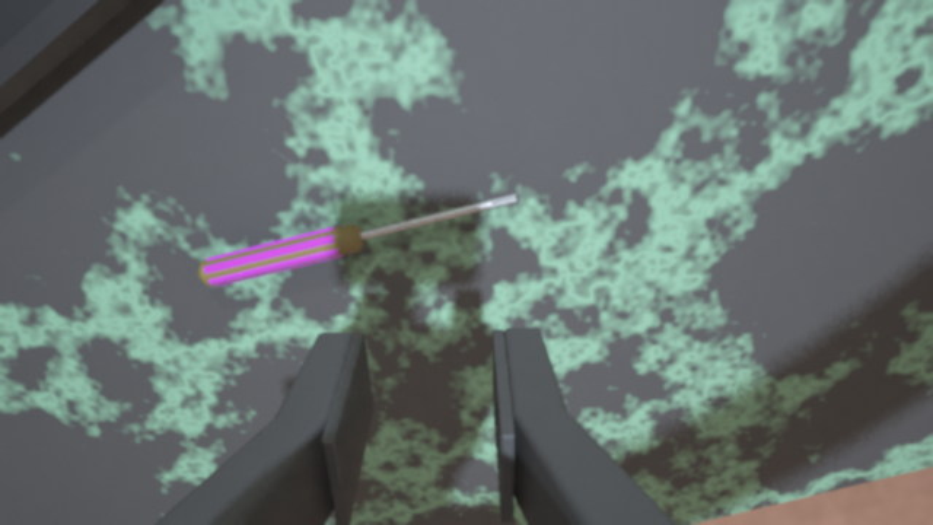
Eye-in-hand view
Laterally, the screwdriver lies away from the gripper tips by 0.052 m to the left.
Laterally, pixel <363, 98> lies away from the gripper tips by 0.029 m to the left.
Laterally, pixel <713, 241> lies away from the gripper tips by 0.112 m to the right.
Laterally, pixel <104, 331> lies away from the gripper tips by 0.154 m to the left.
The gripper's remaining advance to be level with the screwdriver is 0.098 m.
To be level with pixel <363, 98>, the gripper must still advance 0.109 m.
